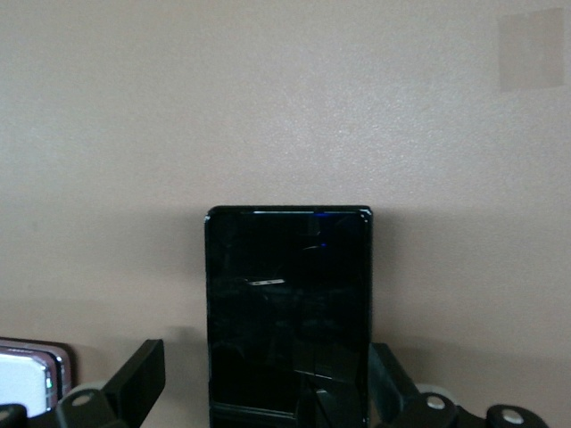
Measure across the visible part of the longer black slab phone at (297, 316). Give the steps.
Real span ≈ 6.7 cm
Edges: (207, 316), (371, 316)
Apparent span = 371 − 207 = 164 px
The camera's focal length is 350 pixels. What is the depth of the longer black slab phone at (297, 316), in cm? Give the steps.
Depth = focal length × real span ÷ apparent span = 350 × 6.7 ÷ 164 = 14.3 cm
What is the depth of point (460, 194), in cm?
13.9
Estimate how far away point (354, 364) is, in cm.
13.7
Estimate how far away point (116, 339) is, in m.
0.17
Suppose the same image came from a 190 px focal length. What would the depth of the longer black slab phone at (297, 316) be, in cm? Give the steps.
Depth = focal length × real span ÷ apparent span = 190 × 6.7 ÷ 164 = 7.8 cm
